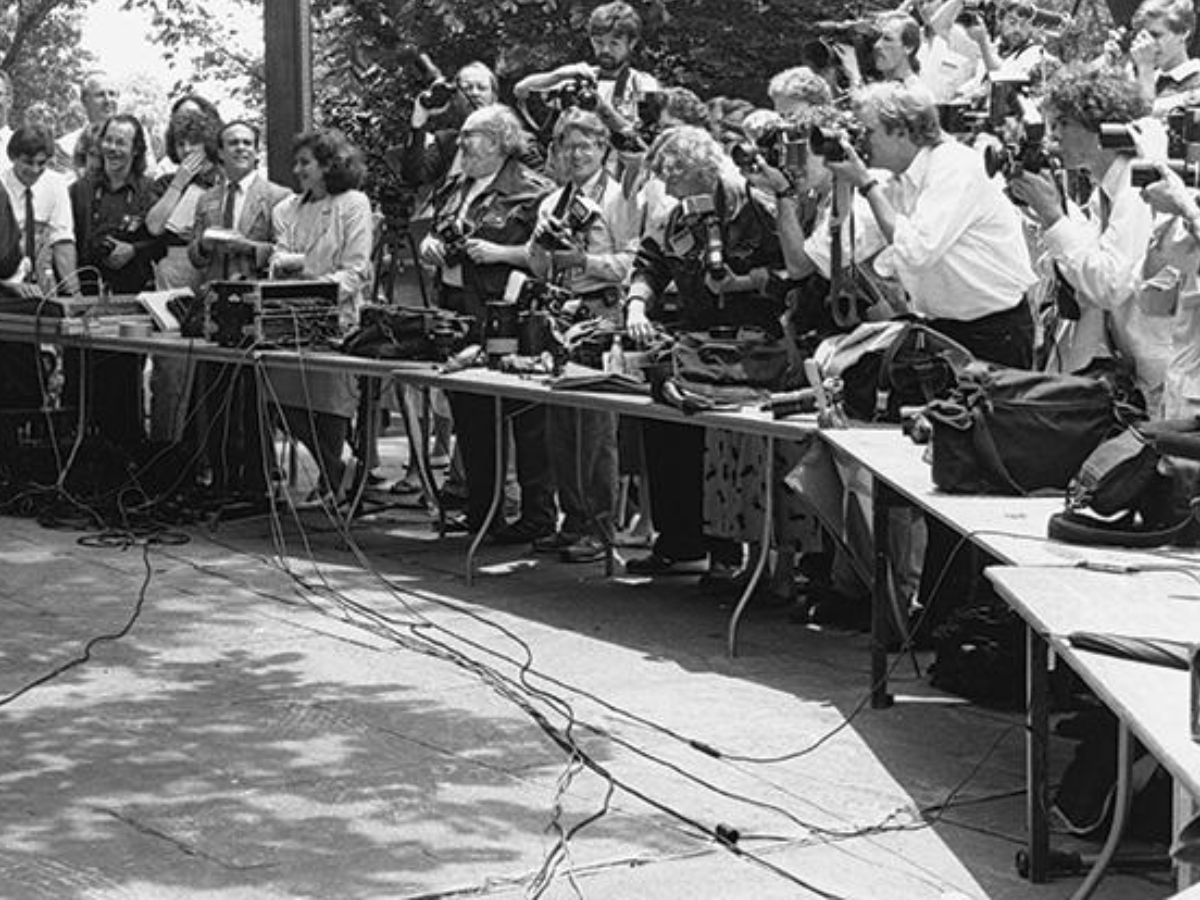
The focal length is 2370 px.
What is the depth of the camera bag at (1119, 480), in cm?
555.1
